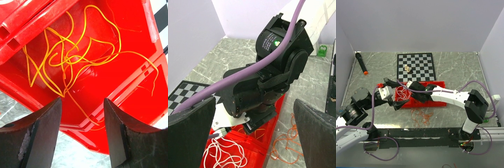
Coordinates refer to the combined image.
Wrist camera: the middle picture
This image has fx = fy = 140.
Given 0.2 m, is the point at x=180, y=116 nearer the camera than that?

yes

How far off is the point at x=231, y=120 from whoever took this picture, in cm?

26.9

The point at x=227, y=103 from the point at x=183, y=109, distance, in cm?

11.0

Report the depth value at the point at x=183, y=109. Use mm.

109

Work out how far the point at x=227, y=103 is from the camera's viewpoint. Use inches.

8.6

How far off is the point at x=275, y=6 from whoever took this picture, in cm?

70.1

